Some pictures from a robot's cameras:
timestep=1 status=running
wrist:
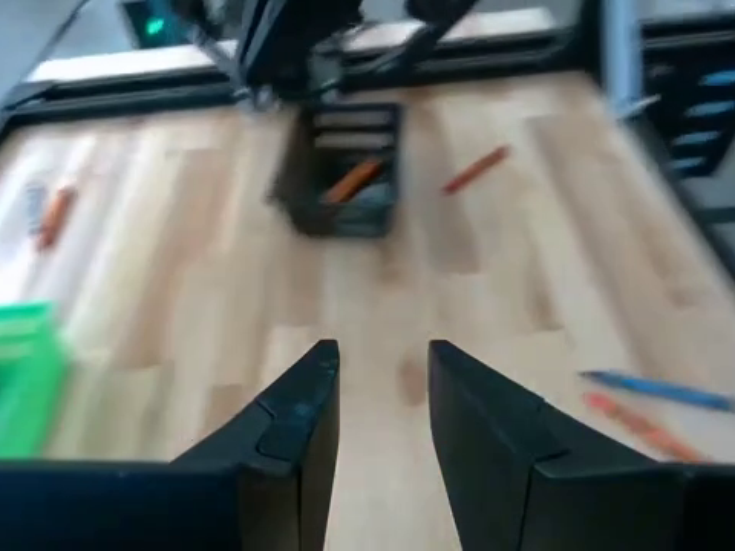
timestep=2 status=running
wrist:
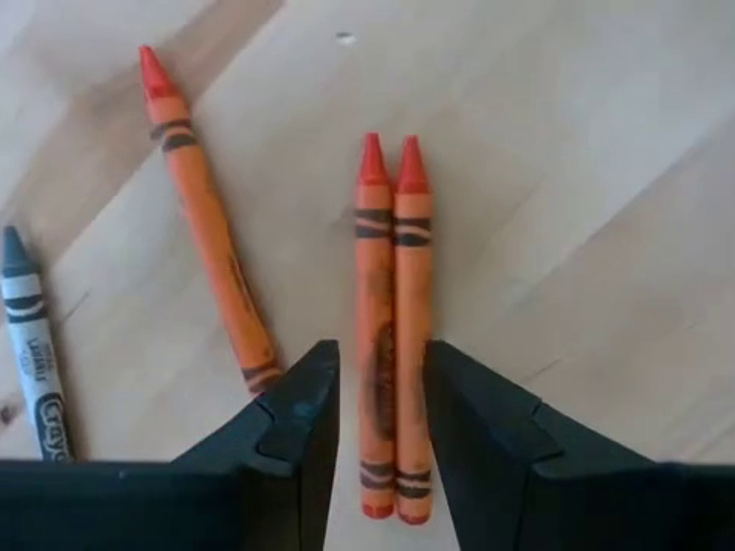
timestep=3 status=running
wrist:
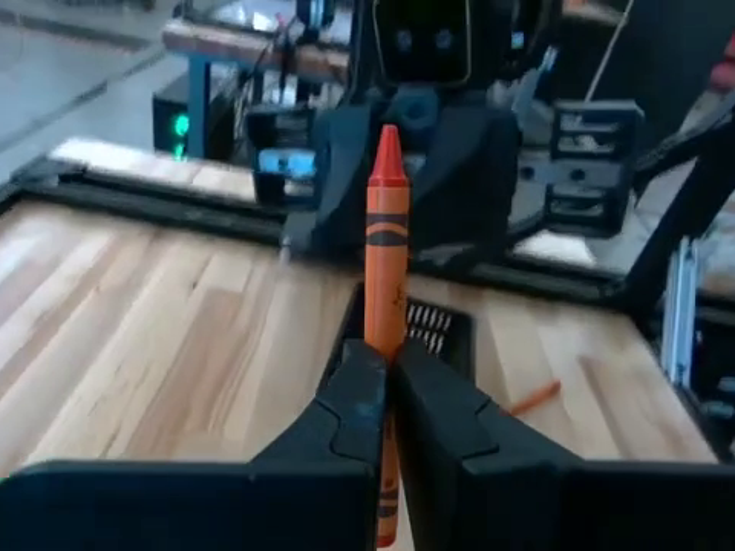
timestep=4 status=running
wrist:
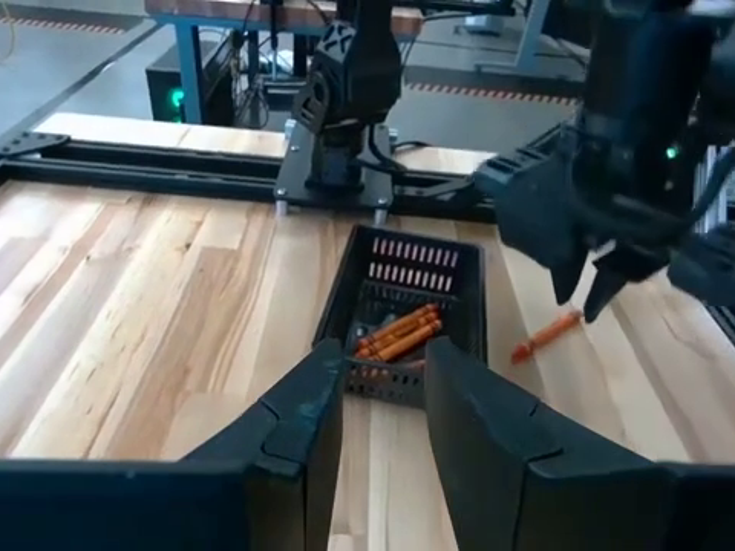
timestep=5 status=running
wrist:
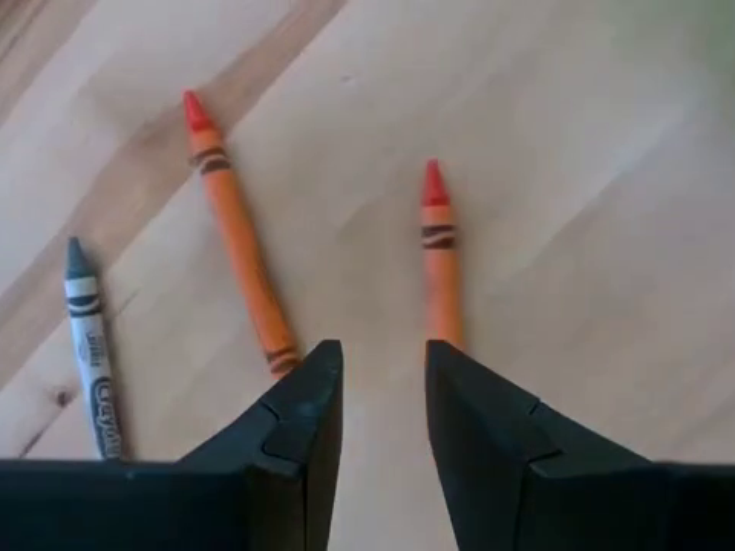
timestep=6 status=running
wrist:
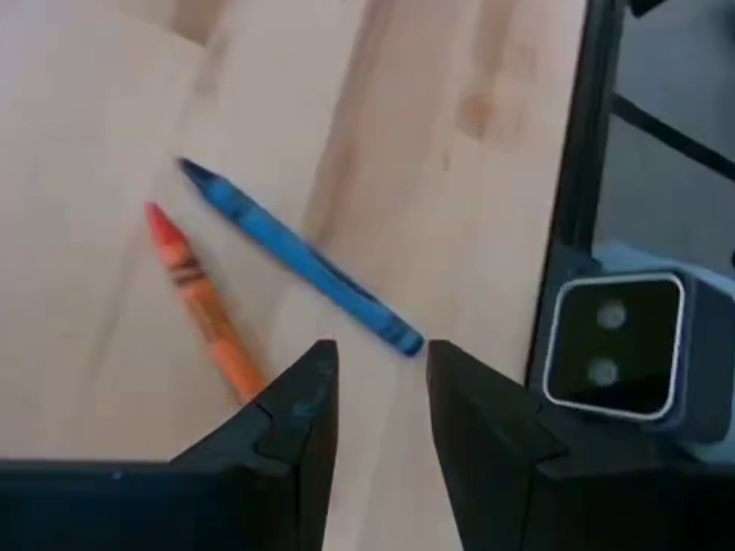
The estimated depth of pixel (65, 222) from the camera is 12.6cm.
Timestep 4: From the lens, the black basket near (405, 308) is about 43.0cm away.
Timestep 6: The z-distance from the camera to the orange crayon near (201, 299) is 13.4cm.
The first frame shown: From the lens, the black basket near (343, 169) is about 52.2cm away.
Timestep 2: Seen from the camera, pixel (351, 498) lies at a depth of 12.7cm.
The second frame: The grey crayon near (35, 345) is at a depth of 12.2cm.
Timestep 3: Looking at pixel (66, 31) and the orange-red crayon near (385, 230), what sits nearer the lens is the orange-red crayon near (385, 230).
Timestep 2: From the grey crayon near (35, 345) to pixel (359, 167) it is 9.3cm.
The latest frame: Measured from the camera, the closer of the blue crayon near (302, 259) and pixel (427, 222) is the blue crayon near (302, 259).
